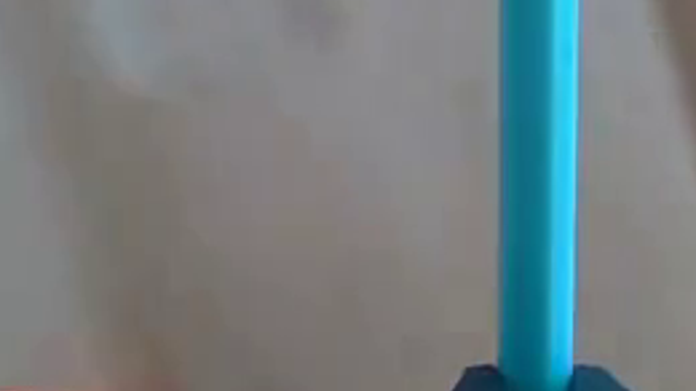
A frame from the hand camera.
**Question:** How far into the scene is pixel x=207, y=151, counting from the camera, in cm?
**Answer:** About 14.2 centimeters.

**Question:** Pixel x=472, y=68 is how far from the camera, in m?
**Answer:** About 0.141 meters.

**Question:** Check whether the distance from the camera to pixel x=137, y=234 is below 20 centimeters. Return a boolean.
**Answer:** True

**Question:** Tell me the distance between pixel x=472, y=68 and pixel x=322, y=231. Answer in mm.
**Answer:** About 36 millimeters.

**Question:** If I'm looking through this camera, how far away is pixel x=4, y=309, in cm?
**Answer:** About 14.0 centimeters.

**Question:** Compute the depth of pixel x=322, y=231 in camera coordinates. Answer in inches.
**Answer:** About 5.5 inches.

